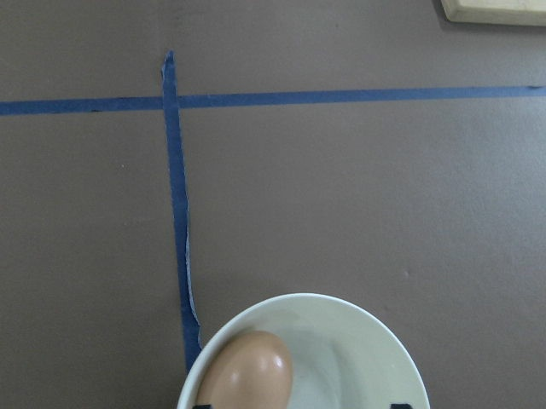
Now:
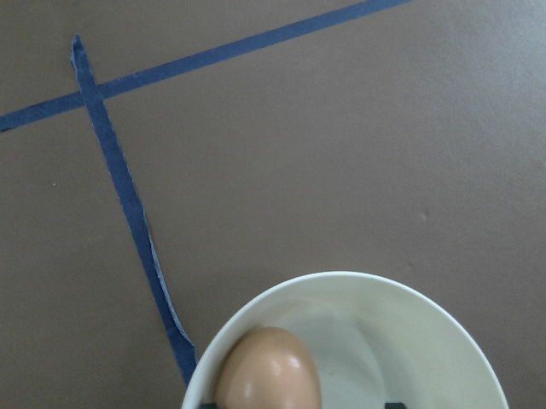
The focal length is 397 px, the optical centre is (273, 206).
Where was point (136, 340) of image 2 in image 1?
[155, 308]
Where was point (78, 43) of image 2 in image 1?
[170, 57]
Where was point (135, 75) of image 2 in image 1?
[209, 96]
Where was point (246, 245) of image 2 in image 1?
[261, 257]
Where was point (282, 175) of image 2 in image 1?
[304, 210]
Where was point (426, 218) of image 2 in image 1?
[408, 276]
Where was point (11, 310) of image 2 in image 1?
[64, 256]
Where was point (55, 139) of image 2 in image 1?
[132, 129]
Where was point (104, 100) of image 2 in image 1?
[180, 109]
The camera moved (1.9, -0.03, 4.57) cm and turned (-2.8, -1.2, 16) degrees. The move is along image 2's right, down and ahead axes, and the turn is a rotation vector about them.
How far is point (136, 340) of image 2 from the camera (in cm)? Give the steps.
Same point in image 1: (155, 308)
Lens distortion: small
Without the rotation = (155, 308) rotated by (2.8, 1.2, -16) degrees = (195, 314)
Disparity in x = 195 - 136 = 59 px
Pixels from centre = 195 - 273 = -78 px
Depth = (focal length * move right - pixels from centre * move ahead) / disparity = (397 * 1.9 - (-78) * 4.57) / 59 = (754.3 - (-356.46)) / 59 = 1110.76 / 59 = 18.8 cm
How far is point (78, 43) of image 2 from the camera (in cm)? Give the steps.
Same point in image 1: (170, 57)
Lens distortion: small
Without the rotation = (170, 57) rotated by (2.8, 1.2, -16) degrees = (137, 69)
Disparity in x = 137 - 78 = 59 px
Pixels from centre = 137 - 273 = -136 px
Depth = (focal length * move right - pixels from centre * move ahead) / disparity = (397 * 1.9 - (-136) * 4.57) / 59 = (754.3 - (-621.52)) / 59 = 1375.82 / 59 = 23.3 cm
